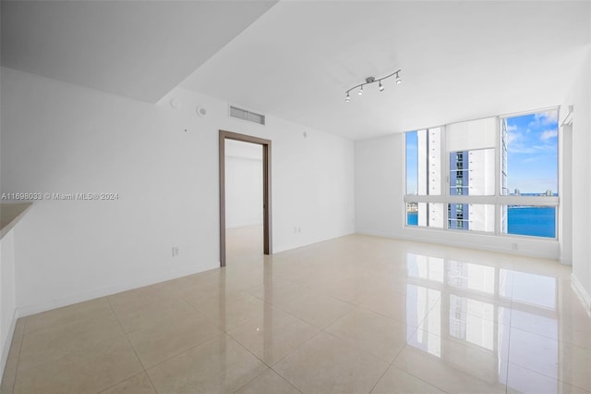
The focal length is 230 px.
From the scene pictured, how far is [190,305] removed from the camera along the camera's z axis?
2.52 metres

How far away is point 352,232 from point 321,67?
16.8 ft

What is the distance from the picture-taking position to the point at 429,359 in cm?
170

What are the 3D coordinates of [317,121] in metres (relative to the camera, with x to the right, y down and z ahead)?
(0.48, -1.67, 5.07)

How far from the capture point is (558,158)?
4.18 m

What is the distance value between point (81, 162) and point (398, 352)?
146 inches

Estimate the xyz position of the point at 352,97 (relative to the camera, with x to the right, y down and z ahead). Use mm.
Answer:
(927, -1621, 3729)

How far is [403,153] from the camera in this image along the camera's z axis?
6.09 m

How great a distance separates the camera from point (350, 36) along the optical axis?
7.34 ft

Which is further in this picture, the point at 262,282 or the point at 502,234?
the point at 502,234

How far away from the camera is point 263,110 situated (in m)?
4.32

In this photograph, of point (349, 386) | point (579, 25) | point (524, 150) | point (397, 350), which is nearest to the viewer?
point (349, 386)

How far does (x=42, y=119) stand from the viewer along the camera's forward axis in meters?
2.37

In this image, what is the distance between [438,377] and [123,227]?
3.51 metres

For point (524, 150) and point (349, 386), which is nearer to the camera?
point (349, 386)

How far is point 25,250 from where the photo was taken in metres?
2.31

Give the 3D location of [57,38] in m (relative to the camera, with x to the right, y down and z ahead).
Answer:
(-1.77, -1.18, 1.70)

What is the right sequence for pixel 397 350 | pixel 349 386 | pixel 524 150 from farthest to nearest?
pixel 524 150 → pixel 397 350 → pixel 349 386

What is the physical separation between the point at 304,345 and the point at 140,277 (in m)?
2.40

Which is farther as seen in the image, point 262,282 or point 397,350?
point 262,282

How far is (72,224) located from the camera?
2.55 meters

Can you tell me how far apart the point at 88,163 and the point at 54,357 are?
193 centimetres

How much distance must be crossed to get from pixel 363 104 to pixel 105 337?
448 centimetres
